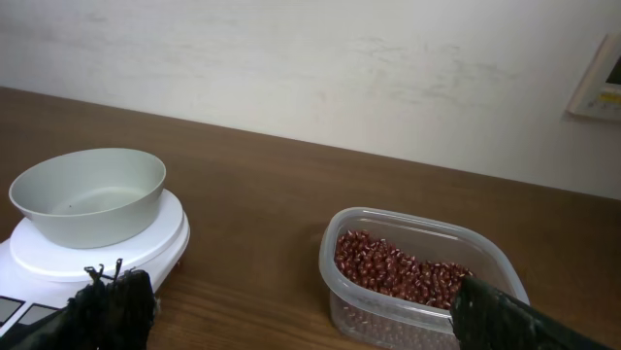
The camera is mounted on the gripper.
how far in front of the tool tip is the scale located at column 44, row 276, along the approach
A. 5 inches
B. 21 inches
C. 10 inches
A.
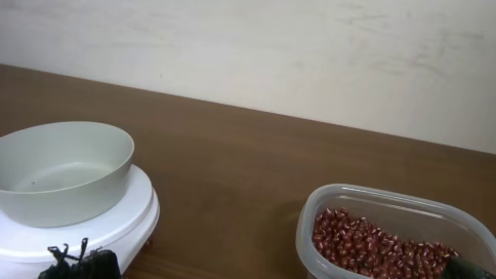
how far in front of the tool tip is the scale located at column 5, row 256, along the approach
A. 3 inches
B. 5 inches
B.
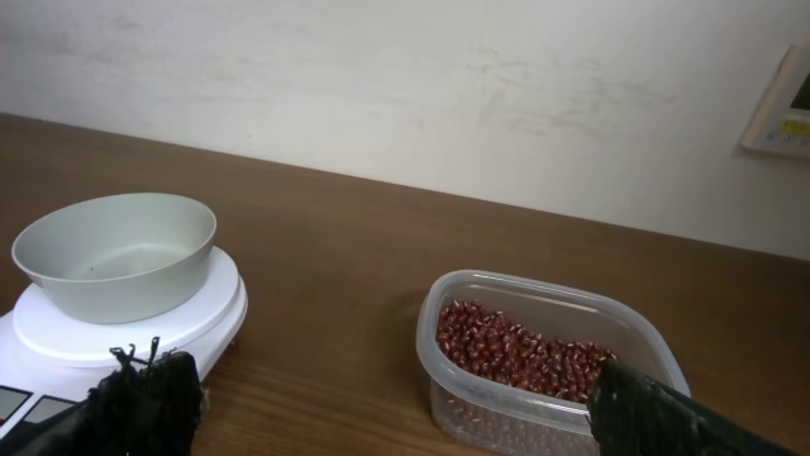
how far in front of the tool tip is the bowl located at column 114, row 252, along the approach
A. 42 inches
B. 25 inches
C. 9 inches
D. 15 inches
C.
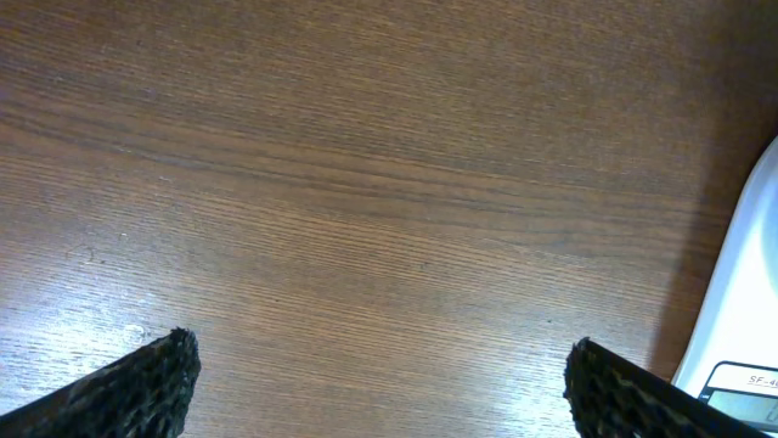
how far in front of the tool tip is the scale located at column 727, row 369, along the approach
A. 2 inches
B. 3 inches
B.
